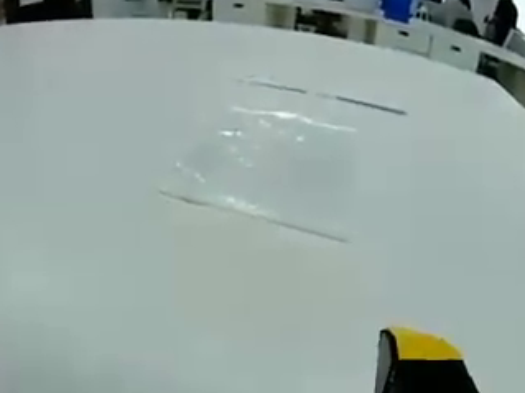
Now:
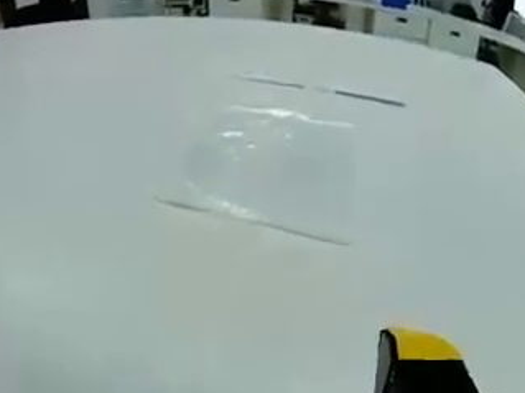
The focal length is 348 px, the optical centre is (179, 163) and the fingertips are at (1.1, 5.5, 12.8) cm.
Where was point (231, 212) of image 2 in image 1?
[235, 208]
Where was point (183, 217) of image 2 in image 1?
[186, 212]
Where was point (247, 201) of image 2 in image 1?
[252, 198]
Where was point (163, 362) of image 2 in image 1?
[167, 354]
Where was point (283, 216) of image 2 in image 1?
[285, 212]
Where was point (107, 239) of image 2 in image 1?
[110, 231]
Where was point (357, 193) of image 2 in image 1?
[358, 194]
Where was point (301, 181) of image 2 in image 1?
[304, 181]
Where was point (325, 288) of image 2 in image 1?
[326, 284]
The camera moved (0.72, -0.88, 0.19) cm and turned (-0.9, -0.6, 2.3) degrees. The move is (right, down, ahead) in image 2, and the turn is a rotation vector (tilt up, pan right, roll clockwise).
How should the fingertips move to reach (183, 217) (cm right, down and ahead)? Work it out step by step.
Same point in image 1: (186, 212)
Lens distortion: small
With the camera's turn undone = (186, 212) rotated by (0.9, 0.6, -2.3) degrees = (191, 206)
Parallax in y = 206 - 217 = -11 px
Pixels from centre = 206 - 163 = 43 px
Depth = (focal length * move down - pixels from centre * move ahead) / parallax = (348 * (-0.88) - 43 * 0.19) / (-11) = (-306.24 - 8.17) / (-11) = -314.41 / (-11) = 28.6 cm
Right of the camera = (x - centre x) * depth / focal length = (183 - 179) * 28.6 / 348 = 0.3 cm
Down from the camera = (y - centre y) * depth / focal length = (217 - 163) * 28.6 / 348 = 4.4 cm
From the fingertips = (right, down, depth) - fingertips = (0.3, 4.4, 28.6) - (1.1, 5.5, 12.8) = (-0.8, -1.1, 15.8) cm
Would closing now pinch that exact spot? no
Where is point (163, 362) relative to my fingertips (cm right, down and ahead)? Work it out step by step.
Same point in image 1: (167, 354)
Lens distortion: too large to triangulate
Depth by eye ~ 17.5 cm
Right of the camera ~ -0.9 cm
Down from the camera ~ 11.4 cm
From the fingertips = (right, down, depth) - fingertips = (-0.9, 11.4, 17.5) - (1.1, 5.5, 12.8) = (-2.0, 5.9, 4.7) cm
Would closing now pinch that exact spot? no
